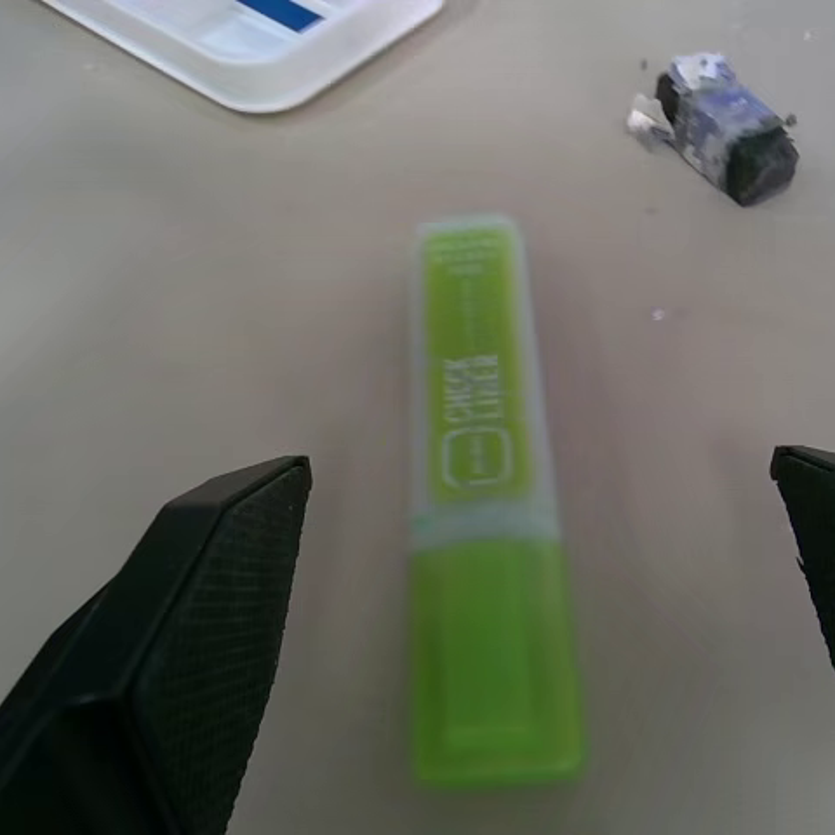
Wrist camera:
**Would the chunky green highlighter go between two walls 1.1 cm apart?**
no

**Depth estimate for the chunky green highlighter, please. Use cm.**
Roughly 10.5 cm.

